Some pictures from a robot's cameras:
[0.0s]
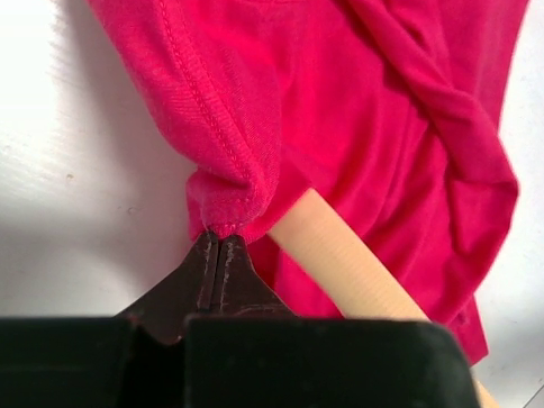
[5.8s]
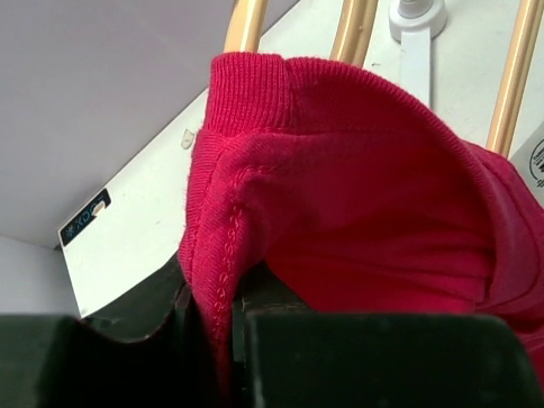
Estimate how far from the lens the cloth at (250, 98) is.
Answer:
3.5 inches
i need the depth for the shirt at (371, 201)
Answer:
5.2 inches
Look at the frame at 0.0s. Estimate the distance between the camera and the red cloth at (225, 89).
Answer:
6.1 inches
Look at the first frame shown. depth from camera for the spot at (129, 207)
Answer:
8.6 inches
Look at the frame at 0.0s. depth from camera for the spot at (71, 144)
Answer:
7.7 inches
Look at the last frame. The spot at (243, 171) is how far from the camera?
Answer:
3.5 inches
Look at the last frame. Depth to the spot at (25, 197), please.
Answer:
23.9 inches
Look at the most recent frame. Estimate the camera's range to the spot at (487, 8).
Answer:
18.4 inches
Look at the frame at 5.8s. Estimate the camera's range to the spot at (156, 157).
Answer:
24.8 inches
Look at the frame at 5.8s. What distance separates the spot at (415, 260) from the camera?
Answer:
5.9 inches
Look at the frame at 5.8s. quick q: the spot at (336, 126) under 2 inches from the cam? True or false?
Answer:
false
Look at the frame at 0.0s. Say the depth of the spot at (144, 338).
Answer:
1.6 inches
